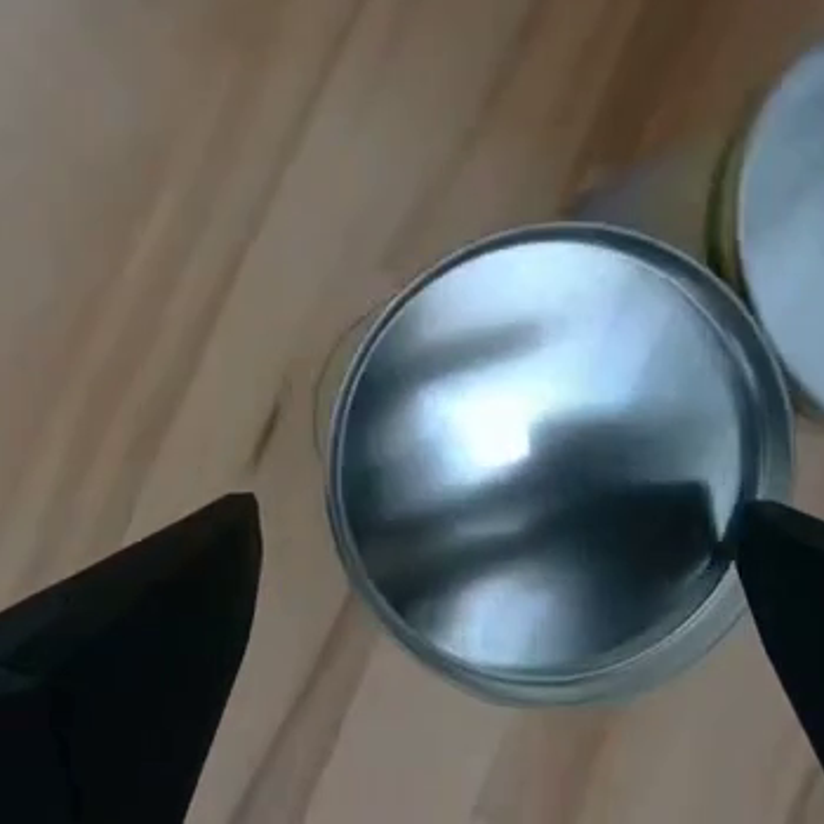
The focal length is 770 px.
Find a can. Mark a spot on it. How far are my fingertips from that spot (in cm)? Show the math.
Where the fingertips would meet: pixel (518, 540), depth ≈ 11.0 cm
Can: pixel (549, 457), depth ≈ 10.9 cm
Ahead = object depth - fingertip depth = 10.9 - 11.0 = -0.1 cm
Right of the fingertips ≈ 0.4 cm
Down from the fingertips ≈ -1.2 cm
Straight-line distance = √(ahead² + right² + down²) = √((-0.1)² + 0.4² + (-1.2)²) = 1.3 cm
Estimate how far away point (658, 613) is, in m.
0.111
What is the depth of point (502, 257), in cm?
10.6
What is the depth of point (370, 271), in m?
0.197
